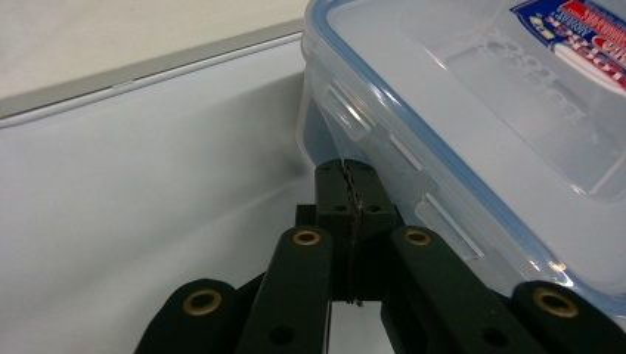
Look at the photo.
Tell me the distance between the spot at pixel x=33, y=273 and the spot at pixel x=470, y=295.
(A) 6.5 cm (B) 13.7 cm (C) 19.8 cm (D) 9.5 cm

(B) 13.7 cm

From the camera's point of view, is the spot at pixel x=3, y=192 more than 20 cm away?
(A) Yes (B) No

(B) No

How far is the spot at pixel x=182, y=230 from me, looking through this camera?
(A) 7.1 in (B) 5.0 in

(B) 5.0 in

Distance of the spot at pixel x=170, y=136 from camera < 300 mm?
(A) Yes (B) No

(A) Yes

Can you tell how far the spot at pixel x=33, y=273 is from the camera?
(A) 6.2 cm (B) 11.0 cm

(B) 11.0 cm

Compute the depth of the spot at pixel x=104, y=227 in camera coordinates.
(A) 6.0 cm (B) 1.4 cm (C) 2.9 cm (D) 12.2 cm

(D) 12.2 cm

